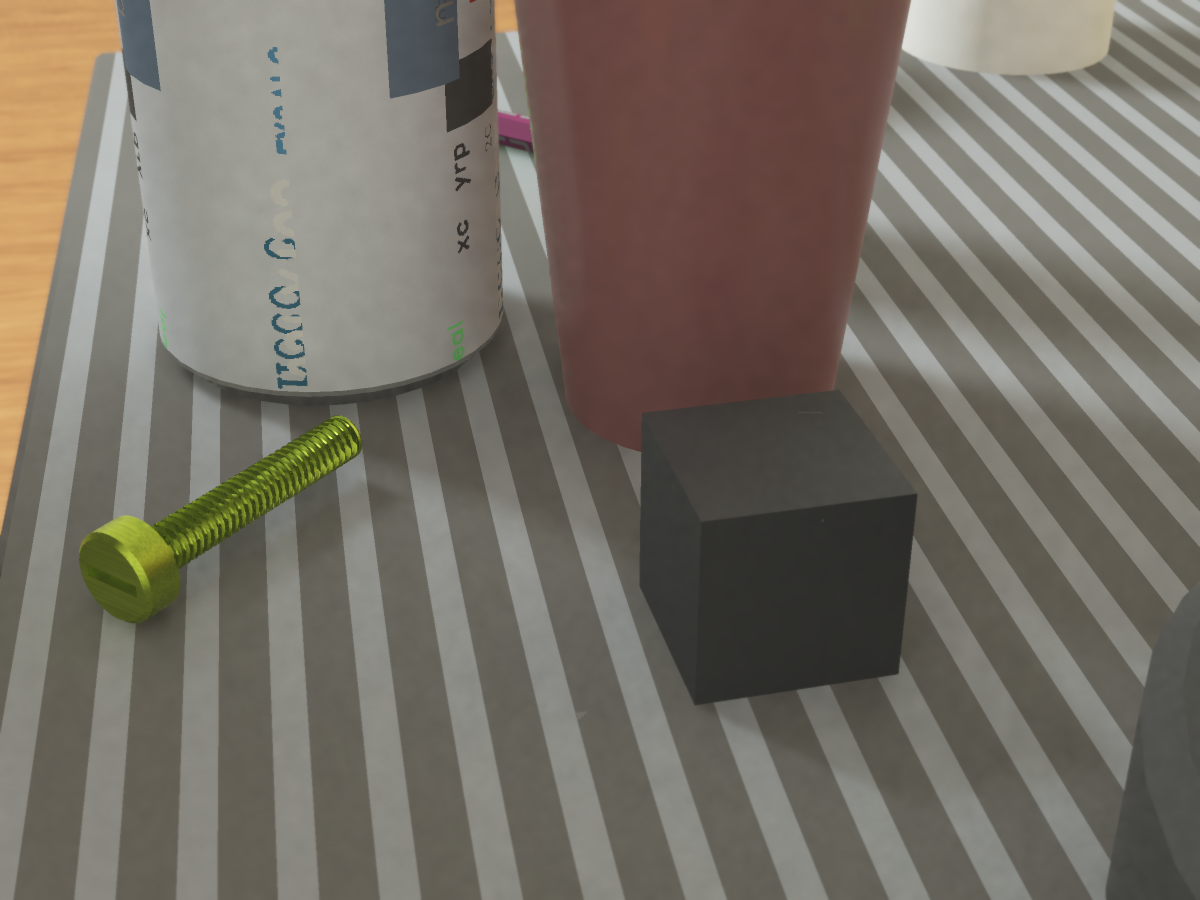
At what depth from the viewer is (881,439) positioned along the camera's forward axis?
317 millimetres

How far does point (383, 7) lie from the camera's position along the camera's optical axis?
0.291m

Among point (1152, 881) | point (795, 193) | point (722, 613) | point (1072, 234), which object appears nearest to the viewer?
point (1152, 881)

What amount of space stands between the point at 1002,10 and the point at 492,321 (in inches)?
8.34

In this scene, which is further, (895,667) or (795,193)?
(795,193)

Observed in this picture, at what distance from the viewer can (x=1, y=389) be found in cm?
189.1

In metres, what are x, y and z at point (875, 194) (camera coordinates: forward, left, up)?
(0.416, -0.063, 0.059)

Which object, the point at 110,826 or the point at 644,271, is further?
the point at 644,271

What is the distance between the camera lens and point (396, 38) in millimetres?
295

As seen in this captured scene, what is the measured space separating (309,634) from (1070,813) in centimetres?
11.1

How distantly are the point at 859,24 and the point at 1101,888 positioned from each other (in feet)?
0.428

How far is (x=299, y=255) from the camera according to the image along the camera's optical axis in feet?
1.012

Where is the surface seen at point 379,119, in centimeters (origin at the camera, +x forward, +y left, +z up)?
(30.0, 3.7, 5.5)

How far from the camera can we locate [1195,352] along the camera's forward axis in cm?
34.7

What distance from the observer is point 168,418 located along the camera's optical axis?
1.062ft

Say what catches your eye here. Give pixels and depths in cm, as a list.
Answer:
- cube [773,545]: 24.2 cm

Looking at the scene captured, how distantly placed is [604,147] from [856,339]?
0.292ft

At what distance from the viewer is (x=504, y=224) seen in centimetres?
40.0
